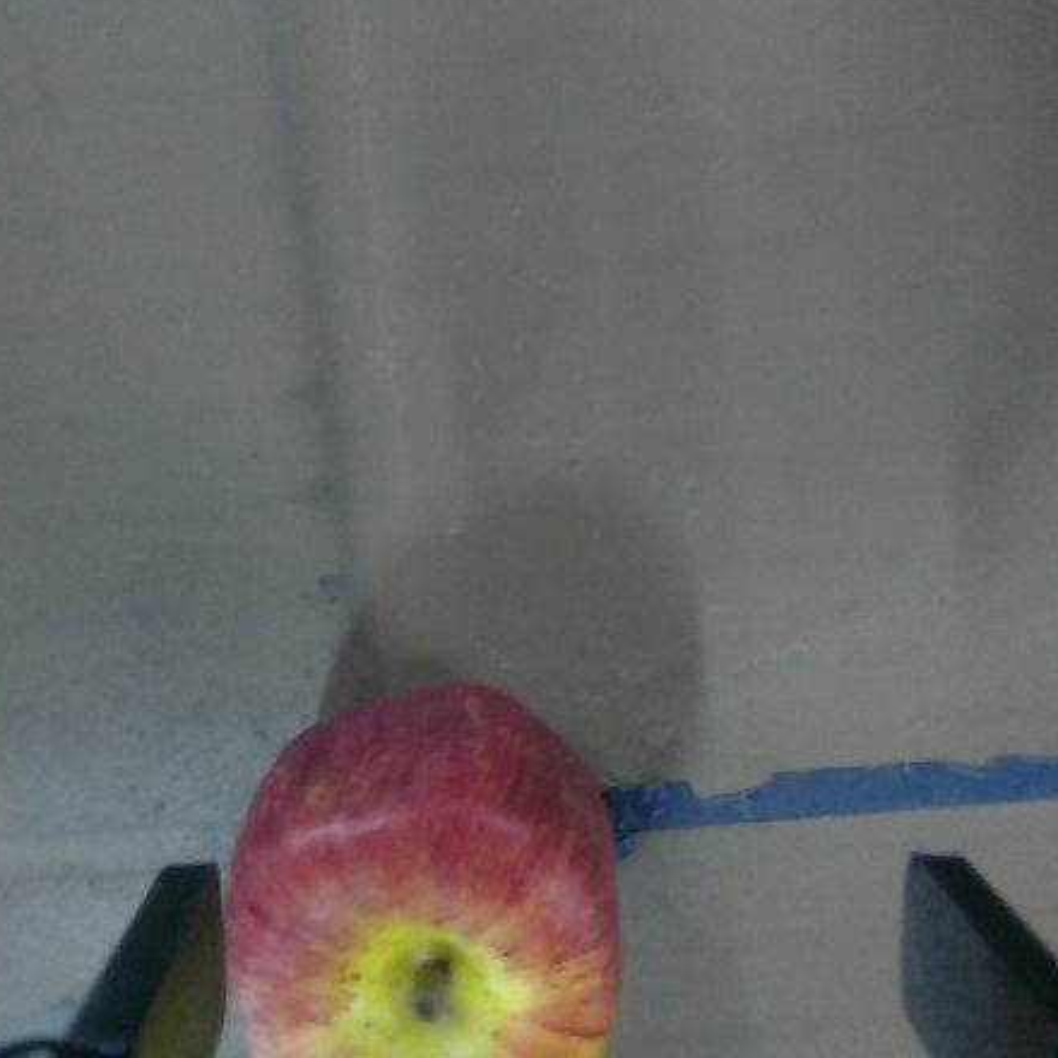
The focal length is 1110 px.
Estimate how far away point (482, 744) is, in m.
0.179
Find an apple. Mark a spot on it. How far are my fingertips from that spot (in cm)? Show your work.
Where the fingertips would meet: pixel (558, 891), depth ≈ 16.0 cm
Apple: pixel (424, 895), depth ≈ 16.7 cm
Ahead = object depth − fingertip depth = 16.7 − 16.0 = 0.7 cm
Right of the fingertips ≈ -2.0 cm
Down from the fingertips ≈ 0.4 cm
Straight-line distance = √(ahead² + right² + down²) = √(0.7² + (-2.0)² + 0.4²) = 2.2 cm
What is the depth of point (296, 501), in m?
0.219
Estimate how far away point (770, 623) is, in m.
0.217
